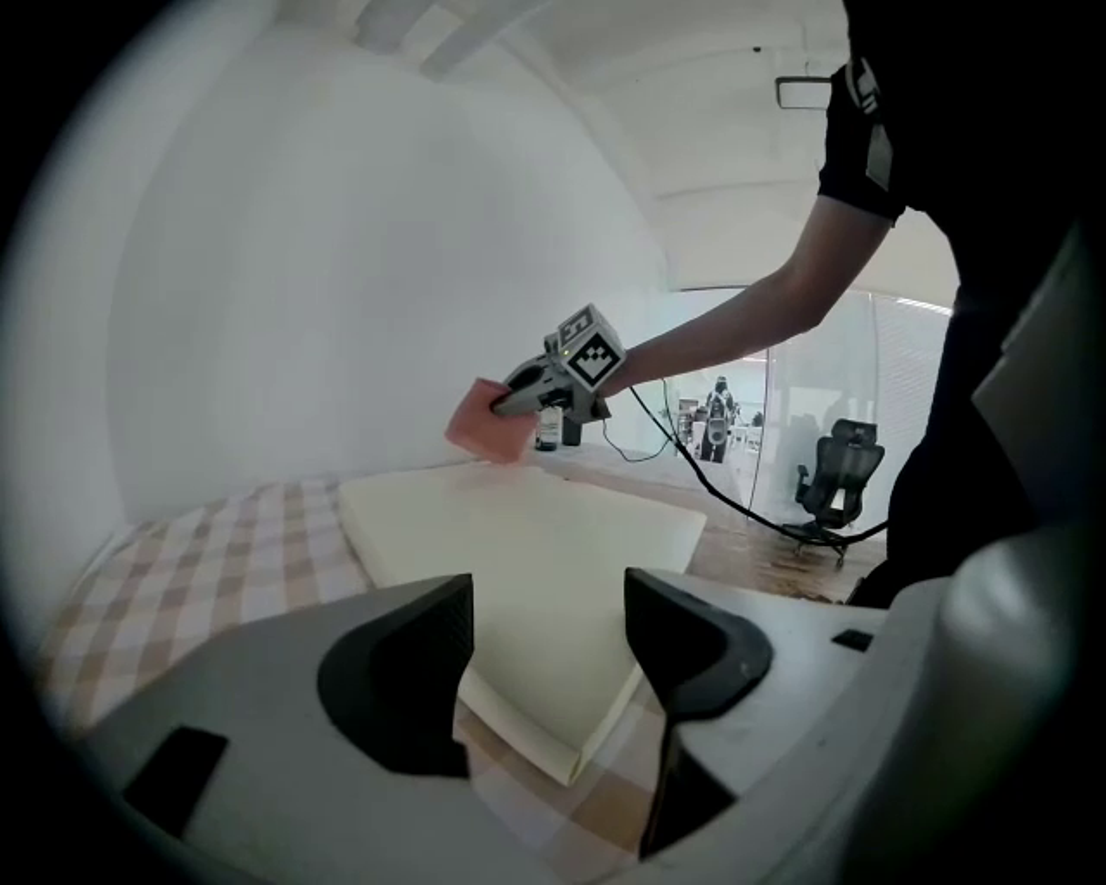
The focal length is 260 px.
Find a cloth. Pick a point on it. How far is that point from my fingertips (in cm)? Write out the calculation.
Where the fingertips would meet: at (571, 560), depth ~ 11.0 cm
Cloth: at (486, 422), depth ~ 37.0 cm
Forward = object depth - fingertip depth = 37.0 - 11.0 = 26.0 cm
Right of the fingertips ~ -10.5 cm
Down from the fingertips ~ -8.0 cm
Distance = sqrt(forward**2 + right**2 + down**2) = sqrt(26.0**2 + (-10.5)**2 + (-8.0)**2) = 29.2 cm
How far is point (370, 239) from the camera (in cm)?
39.8
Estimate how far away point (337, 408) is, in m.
0.43
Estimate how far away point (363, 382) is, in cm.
46.3
